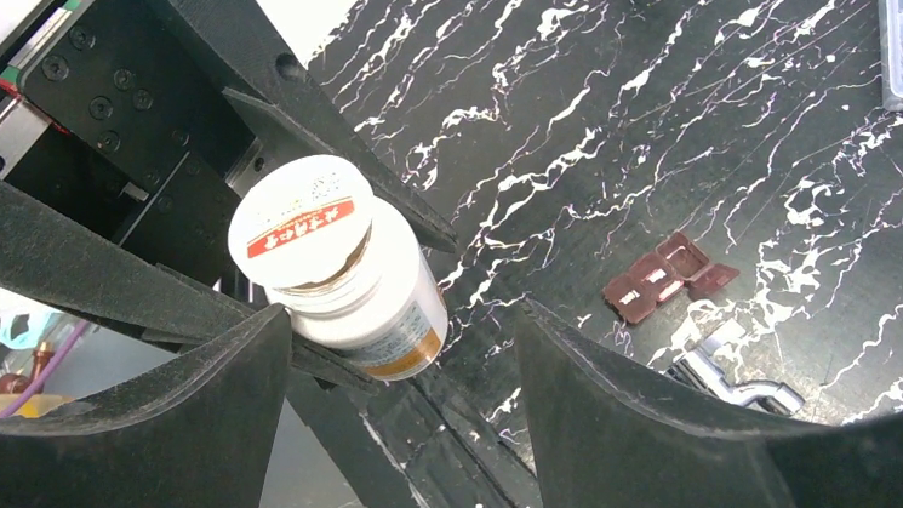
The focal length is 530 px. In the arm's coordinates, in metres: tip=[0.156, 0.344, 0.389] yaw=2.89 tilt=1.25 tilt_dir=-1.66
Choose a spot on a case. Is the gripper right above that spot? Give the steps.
Case: at (668, 279)
Going straight down, the gripper lands at: (400, 312)
Offset right in the image ~ 0.083 m
Offset up in the image ~ 0.086 m
Image right, in the arm's axes = (cos(yaw), sin(yaw)) = (cos(2.89), sin(2.89)) = (-0.969, 0.249)
Image up, in the arm's axes = (-sin(yaw), cos(yaw)) = (-0.249, -0.969)
Move = offset right * image right + offset up * image up = 0.083 * (-0.969, 0.249) + 0.086 * (-0.249, -0.969) = (-0.102, -0.063) m
New position = tip + move = (0.156, 0.344) + (-0.102, -0.063) = (0.054, 0.281) m
Distance to move = sqrt((-0.102)**2 + (-0.063)**2) = 0.120 m
Lined up (within 0.02 m)? 0.120 >= 0.02, so no
